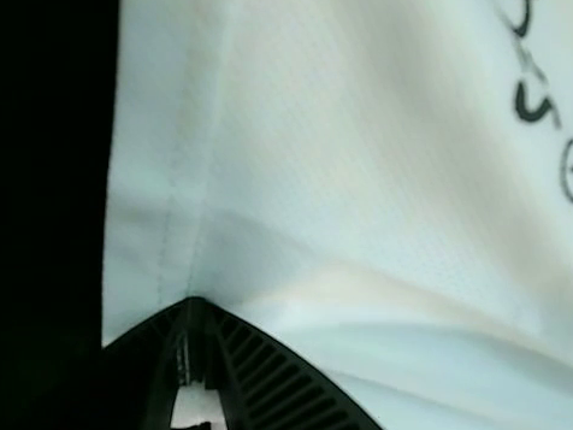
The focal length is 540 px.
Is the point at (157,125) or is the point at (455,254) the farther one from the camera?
The point at (455,254)
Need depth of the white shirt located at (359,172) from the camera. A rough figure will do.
140mm
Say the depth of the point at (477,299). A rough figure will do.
160mm
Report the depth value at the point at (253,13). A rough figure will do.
127mm
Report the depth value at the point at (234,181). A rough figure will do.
134mm
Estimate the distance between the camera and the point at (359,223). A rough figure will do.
144mm
